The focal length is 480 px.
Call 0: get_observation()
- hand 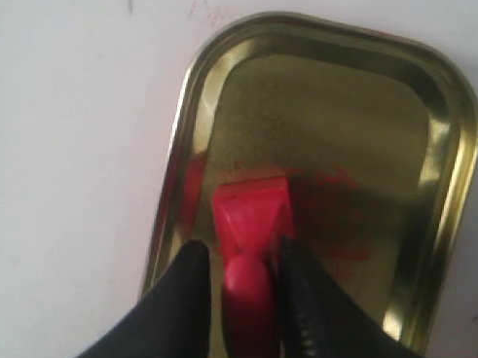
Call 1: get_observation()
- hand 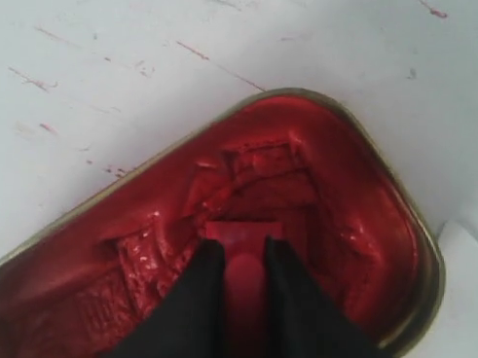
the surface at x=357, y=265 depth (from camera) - 5.5 inches
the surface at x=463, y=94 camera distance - 6.3 inches
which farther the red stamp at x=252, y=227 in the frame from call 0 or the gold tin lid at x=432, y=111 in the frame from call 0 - the gold tin lid
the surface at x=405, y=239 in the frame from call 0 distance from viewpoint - 6.0 inches
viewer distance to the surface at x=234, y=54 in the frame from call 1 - 6.0 inches
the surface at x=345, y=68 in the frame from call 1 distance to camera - 6.1 inches
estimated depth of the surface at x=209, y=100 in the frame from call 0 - 5.8 inches
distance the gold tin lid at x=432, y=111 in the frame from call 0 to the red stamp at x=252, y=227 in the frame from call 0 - 2.7 inches
